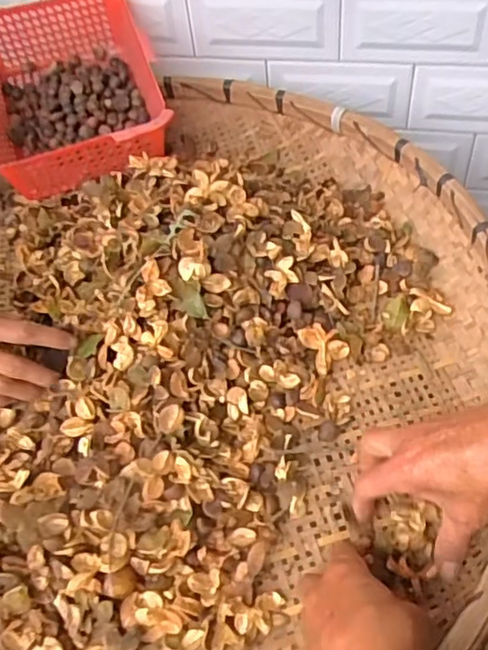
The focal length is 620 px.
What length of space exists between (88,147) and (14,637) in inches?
19.28

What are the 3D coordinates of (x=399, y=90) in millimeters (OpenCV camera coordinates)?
(216, -326, 858)

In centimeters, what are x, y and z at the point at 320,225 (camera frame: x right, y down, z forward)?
(8.3, -10.8, 67.4)

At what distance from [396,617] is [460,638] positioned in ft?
0.216

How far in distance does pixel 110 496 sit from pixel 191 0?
2.195 feet

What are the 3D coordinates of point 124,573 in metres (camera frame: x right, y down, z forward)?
(-0.092, 0.192, 0.477)

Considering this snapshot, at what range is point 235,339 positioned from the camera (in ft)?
1.906

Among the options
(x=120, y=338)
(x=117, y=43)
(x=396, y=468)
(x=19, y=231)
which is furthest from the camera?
(x=117, y=43)

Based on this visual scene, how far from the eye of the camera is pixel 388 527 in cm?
49.4

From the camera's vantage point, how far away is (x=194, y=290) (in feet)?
1.886

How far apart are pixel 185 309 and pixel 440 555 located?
0.995ft

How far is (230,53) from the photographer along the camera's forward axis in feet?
2.895

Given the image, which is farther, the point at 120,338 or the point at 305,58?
the point at 305,58

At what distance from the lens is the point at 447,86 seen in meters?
0.839

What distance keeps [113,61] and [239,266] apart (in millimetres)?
442

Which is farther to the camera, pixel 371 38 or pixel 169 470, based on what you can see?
pixel 371 38

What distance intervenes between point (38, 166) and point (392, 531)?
1.750 ft

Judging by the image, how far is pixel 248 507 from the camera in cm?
50.9

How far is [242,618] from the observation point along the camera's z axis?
0.457 m

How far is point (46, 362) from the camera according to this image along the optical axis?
607mm

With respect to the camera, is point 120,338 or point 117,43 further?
point 117,43

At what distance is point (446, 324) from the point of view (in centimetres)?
61.5

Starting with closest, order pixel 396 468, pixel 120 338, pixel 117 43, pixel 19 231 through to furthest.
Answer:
pixel 396 468 → pixel 120 338 → pixel 19 231 → pixel 117 43
